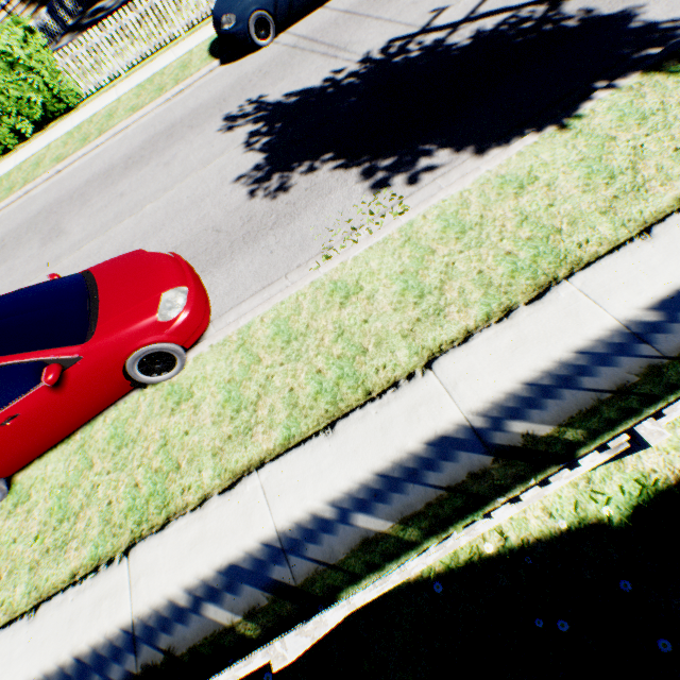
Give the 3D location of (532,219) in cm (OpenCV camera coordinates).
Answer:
(236, -147, 416)

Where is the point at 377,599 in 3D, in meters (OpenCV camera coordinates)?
(0.34, 2.32, 3.04)

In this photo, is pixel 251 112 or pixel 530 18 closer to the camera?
pixel 530 18

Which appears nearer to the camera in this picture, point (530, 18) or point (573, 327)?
point (573, 327)

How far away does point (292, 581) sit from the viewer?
10.6 ft

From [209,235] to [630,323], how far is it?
20.4 ft

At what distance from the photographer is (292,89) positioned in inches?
303

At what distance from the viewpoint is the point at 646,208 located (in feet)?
12.4

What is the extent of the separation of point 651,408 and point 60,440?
22.3ft

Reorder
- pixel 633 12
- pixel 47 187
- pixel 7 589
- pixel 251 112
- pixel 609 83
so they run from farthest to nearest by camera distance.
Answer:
1. pixel 47 187
2. pixel 251 112
3. pixel 633 12
4. pixel 609 83
5. pixel 7 589

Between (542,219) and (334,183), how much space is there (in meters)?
3.29

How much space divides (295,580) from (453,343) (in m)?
2.85

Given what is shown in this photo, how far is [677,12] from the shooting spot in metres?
5.11

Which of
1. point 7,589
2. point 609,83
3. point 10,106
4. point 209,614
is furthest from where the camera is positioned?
point 10,106

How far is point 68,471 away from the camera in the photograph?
4648 mm

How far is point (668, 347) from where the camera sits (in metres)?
3.12

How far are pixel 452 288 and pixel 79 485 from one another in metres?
5.43

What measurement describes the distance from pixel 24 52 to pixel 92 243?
845cm

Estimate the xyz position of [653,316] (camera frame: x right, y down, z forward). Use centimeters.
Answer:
(303, -23, 328)

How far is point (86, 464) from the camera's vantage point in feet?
15.1

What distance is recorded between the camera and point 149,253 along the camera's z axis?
16.3 ft

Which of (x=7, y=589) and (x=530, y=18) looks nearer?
(x=7, y=589)

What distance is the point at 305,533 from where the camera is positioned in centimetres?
337
